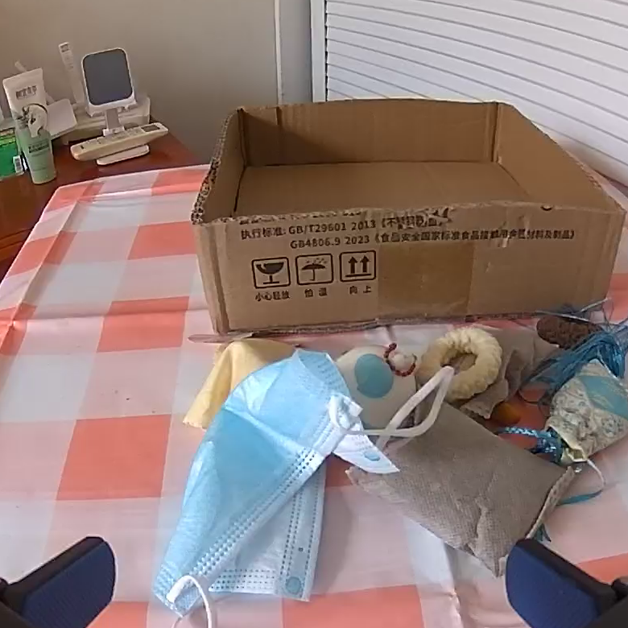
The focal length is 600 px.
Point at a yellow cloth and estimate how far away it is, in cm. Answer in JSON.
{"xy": [253, 349], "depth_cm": 31.3}
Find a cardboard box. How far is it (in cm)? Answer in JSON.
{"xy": [517, 211], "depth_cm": 31.1}
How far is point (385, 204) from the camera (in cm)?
45.9
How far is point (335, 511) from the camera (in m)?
0.270
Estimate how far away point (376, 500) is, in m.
0.274
